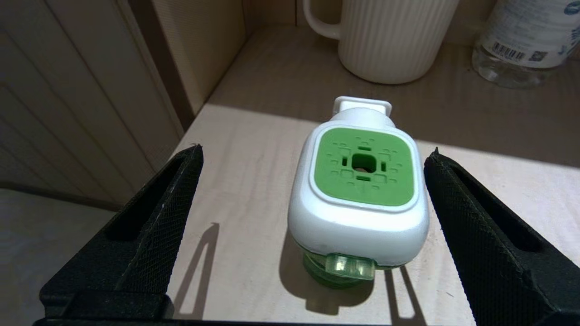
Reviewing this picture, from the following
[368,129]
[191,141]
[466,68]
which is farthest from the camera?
[466,68]

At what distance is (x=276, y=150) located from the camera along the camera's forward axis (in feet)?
0.753

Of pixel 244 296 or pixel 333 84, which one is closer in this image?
pixel 244 296

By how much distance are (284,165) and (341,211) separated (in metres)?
0.122

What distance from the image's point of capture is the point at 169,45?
0.195 metres

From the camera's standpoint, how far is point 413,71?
27.4 centimetres

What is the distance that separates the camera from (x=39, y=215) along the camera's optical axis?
1117 millimetres

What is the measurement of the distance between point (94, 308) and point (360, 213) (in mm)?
77

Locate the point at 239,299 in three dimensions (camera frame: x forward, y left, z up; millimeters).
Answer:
(163, 28, -73)

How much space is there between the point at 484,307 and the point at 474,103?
0.231 metres

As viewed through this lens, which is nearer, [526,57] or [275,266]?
[275,266]

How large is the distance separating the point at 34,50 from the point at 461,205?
0.713 m

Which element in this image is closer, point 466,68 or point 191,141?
point 191,141

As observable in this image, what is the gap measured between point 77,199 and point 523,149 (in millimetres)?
1354

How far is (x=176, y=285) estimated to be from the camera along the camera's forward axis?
16.7 centimetres

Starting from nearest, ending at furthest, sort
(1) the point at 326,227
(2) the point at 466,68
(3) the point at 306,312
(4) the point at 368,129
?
1. (1) the point at 326,227
2. (4) the point at 368,129
3. (3) the point at 306,312
4. (2) the point at 466,68

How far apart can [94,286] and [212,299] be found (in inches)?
4.24

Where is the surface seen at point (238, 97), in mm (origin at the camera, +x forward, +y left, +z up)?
(269, 46, 64)

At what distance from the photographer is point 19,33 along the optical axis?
0.509 metres

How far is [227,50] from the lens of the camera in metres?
0.288

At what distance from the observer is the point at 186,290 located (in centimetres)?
16.6

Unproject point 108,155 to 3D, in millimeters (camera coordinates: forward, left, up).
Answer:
(812, 498, 33)

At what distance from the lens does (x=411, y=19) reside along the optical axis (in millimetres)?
237
